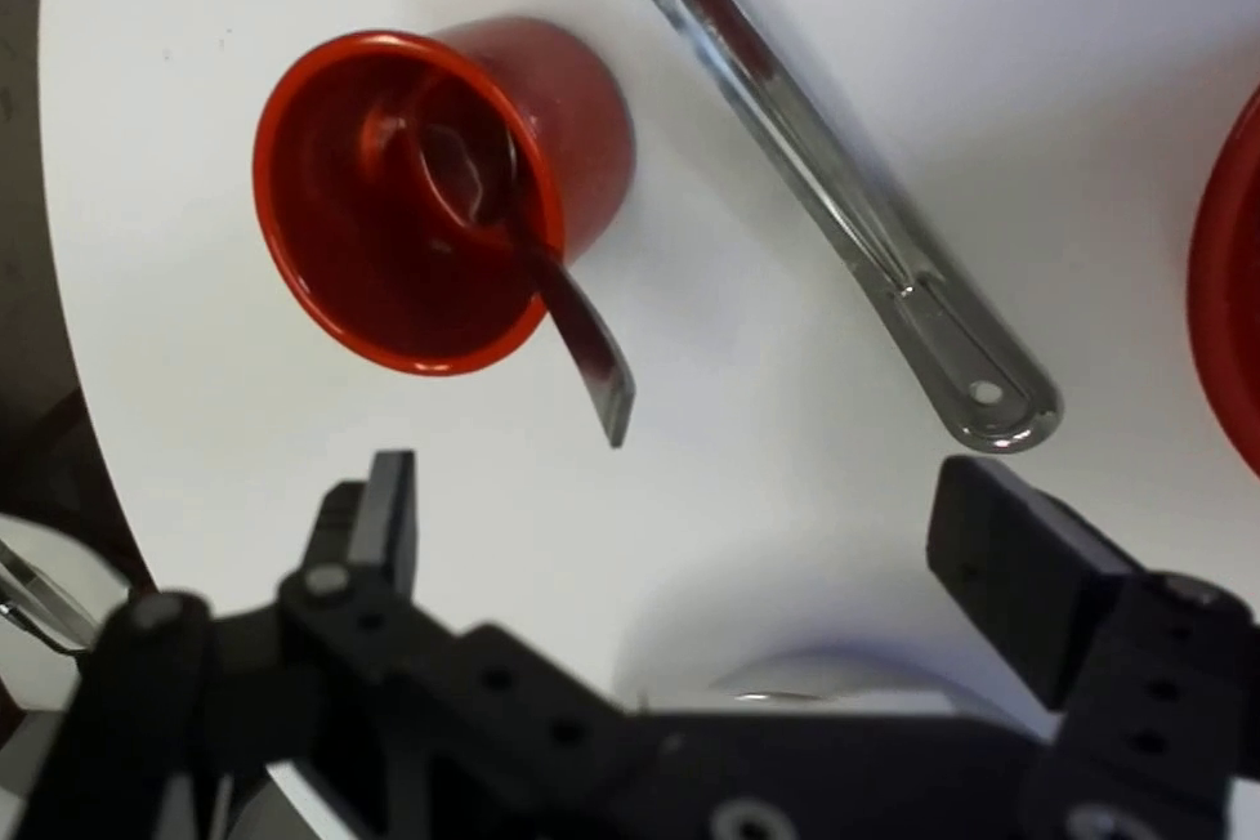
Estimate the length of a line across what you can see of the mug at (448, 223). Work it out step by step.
True span: about 8.8 cm
Edges: (429, 36), (464, 373)
Span in the image = sqrt((464 - 429)^2 + (373 - 36)^2) = 339 px
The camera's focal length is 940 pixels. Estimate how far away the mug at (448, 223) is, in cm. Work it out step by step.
Depth = focal length * true span / span in the image = 940 * 8.8 / 339 = 24.4 cm
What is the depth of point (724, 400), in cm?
31.8
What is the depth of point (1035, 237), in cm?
25.5
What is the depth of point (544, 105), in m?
0.241
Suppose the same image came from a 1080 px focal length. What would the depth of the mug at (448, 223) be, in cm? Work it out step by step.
Depth = focal length * true span / span in the image = 1080 * 8.8 / 339 = 28.0 cm
